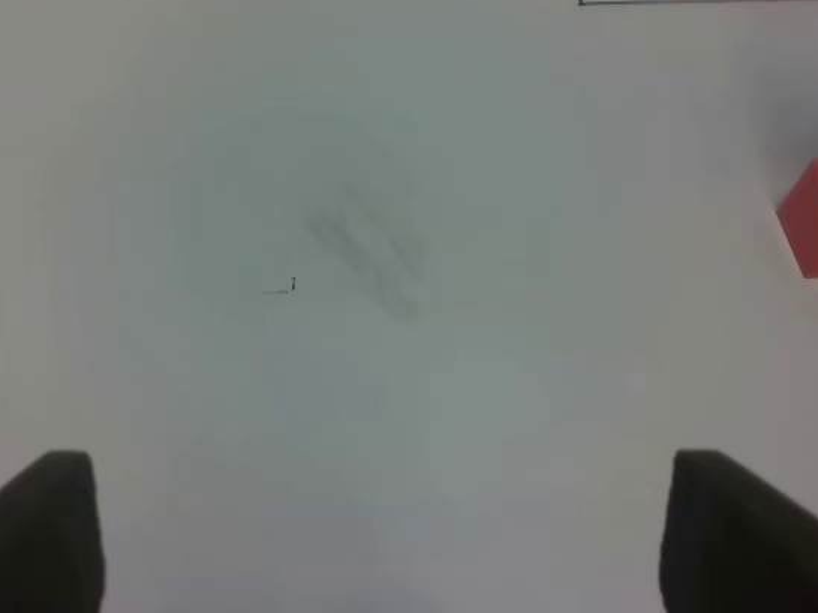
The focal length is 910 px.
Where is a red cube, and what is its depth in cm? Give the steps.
Position in the image: (815, 215)
Opposite edges: (806, 168), (806, 278)
Size in the image = 278 - 168 = 110 px
Real size ≈ 5.0 cm
Depth = focal length * real size / size in the image = 910 * 5.0 / 110 = 41.4 cm
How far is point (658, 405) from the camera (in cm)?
37.5
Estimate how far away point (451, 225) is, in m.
0.422
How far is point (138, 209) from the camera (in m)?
0.420
